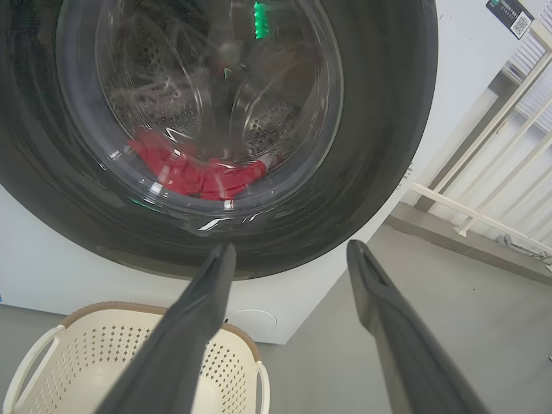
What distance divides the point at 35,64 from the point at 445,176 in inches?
69.74

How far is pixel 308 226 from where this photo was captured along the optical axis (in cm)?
39.1

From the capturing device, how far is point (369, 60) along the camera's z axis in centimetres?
28.4

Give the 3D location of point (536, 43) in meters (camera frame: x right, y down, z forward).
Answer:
(1.172, -0.745, 1.152)

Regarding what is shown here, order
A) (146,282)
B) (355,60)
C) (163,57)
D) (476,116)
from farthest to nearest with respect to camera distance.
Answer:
(476,116) > (146,282) > (163,57) > (355,60)

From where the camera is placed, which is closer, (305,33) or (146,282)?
(305,33)

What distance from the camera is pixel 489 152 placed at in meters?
1.517

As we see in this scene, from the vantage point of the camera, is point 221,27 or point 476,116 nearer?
point 221,27

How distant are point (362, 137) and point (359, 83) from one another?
0.060 metres

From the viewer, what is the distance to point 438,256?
146.9 centimetres

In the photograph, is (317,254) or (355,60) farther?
(317,254)

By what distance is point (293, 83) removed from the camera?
1.201 ft

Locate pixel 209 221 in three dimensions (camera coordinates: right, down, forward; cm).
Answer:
(-9.3, 2.1, 41.0)

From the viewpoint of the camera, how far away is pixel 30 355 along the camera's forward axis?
0.316 meters

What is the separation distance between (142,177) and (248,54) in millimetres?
208

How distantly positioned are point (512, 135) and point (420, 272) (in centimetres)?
96.7

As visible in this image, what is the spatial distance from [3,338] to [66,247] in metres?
0.209

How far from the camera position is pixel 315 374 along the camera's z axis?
0.625 meters

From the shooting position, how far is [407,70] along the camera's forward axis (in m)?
0.278

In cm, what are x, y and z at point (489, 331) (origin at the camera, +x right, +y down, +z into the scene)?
(90.1, 52.6, 106.8)

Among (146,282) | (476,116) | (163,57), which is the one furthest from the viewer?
(476,116)

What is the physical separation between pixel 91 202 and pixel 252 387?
1.136 ft

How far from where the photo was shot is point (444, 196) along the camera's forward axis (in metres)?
1.605
